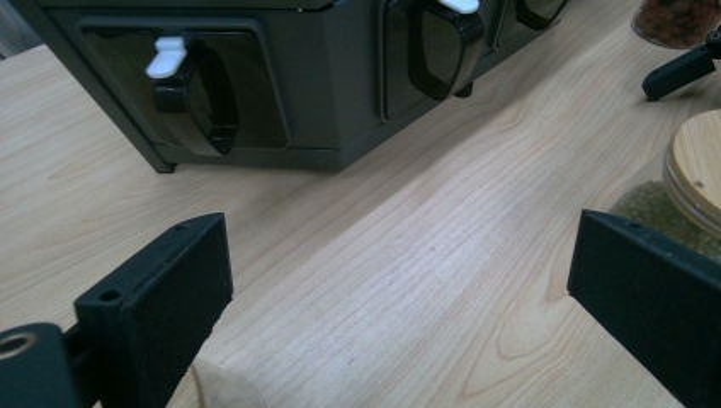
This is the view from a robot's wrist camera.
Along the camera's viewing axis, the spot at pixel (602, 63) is 31 cm out.
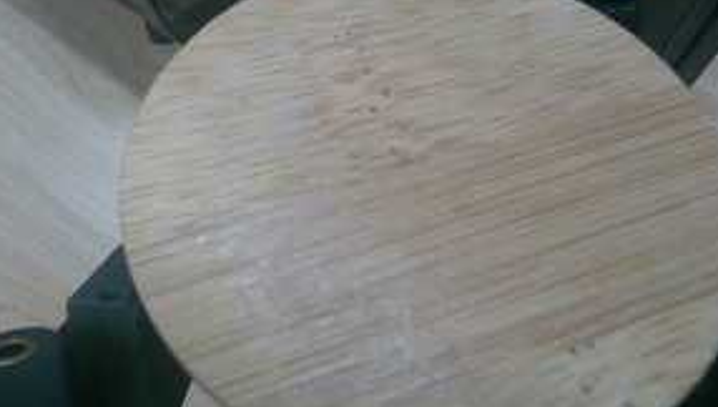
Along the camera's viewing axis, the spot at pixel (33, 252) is 20 cm out.
